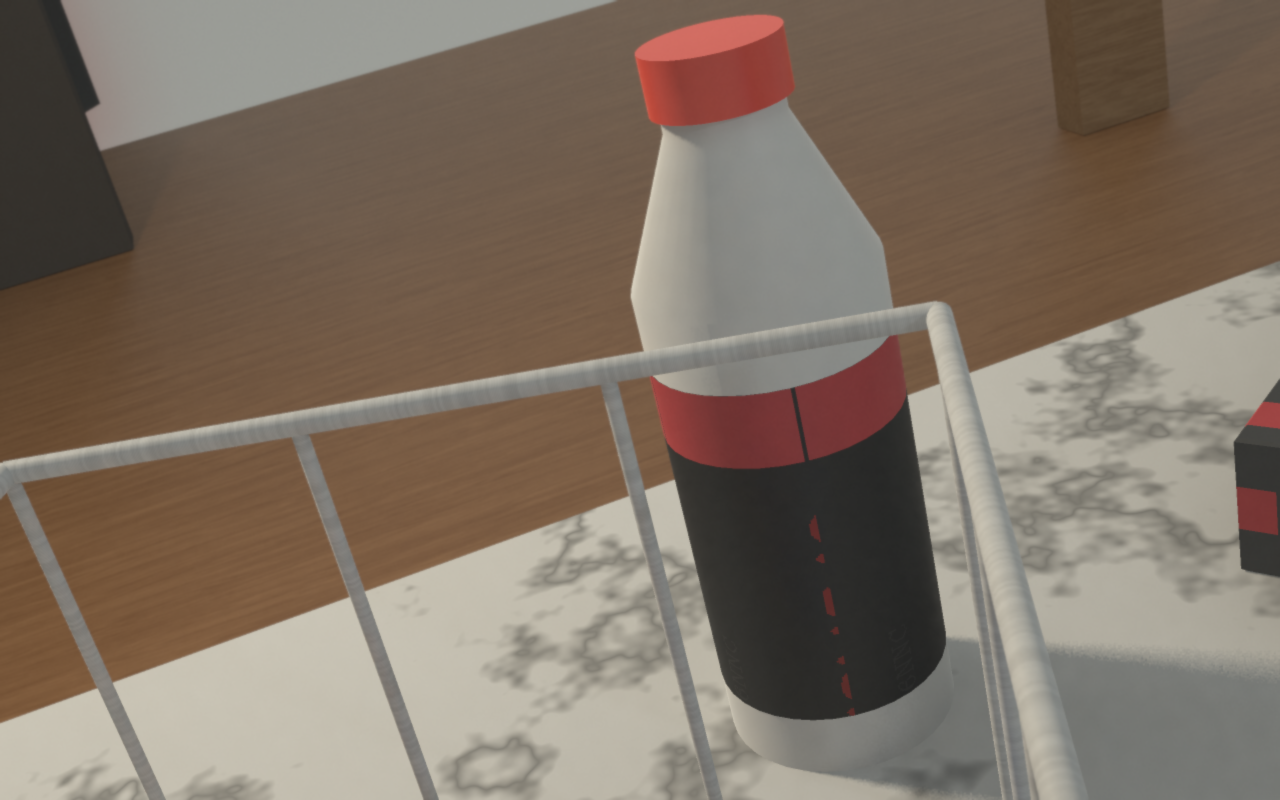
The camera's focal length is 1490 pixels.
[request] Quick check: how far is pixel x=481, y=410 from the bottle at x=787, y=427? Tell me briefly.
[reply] Roughly 1.89 meters in a straight line.
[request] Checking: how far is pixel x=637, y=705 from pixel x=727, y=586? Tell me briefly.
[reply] 0.07 meters
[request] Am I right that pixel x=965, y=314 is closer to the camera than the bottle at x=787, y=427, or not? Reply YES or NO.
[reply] NO
